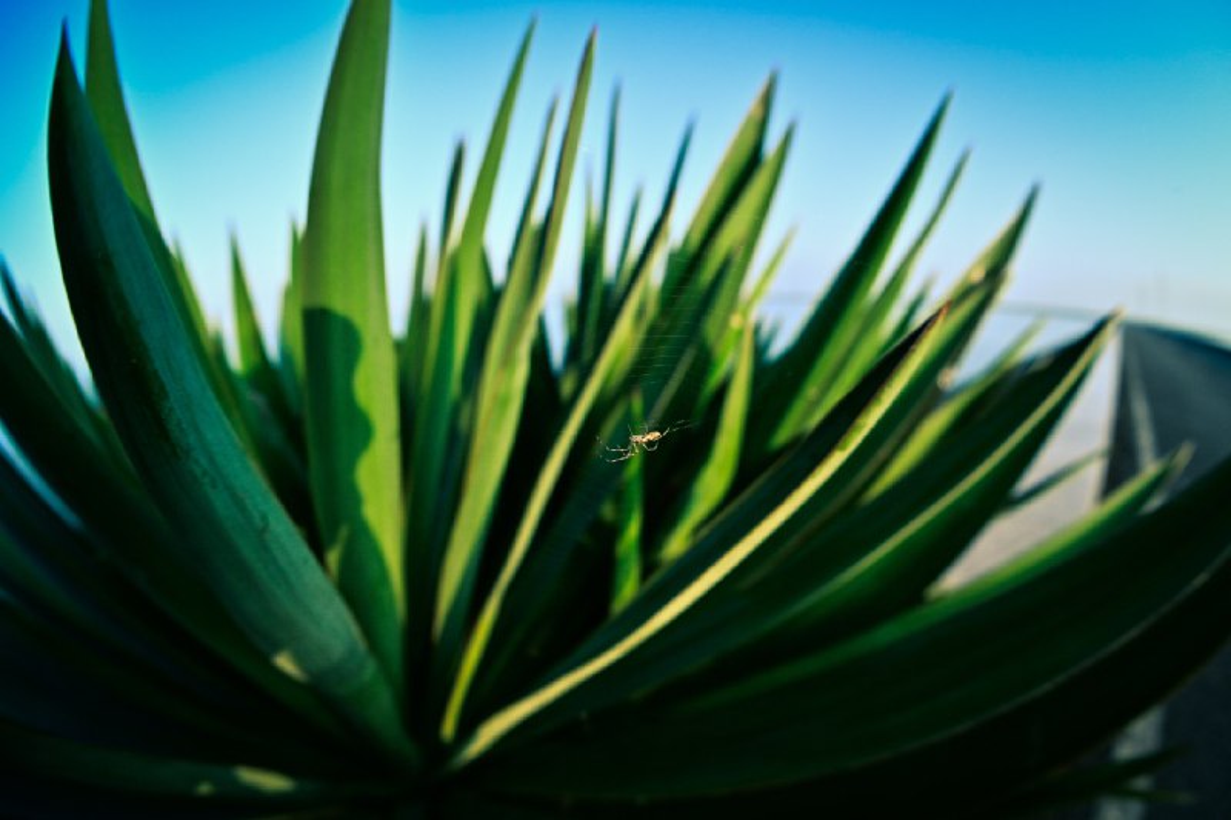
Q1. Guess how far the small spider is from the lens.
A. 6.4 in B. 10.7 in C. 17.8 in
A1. B

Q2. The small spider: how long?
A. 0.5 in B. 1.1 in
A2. B

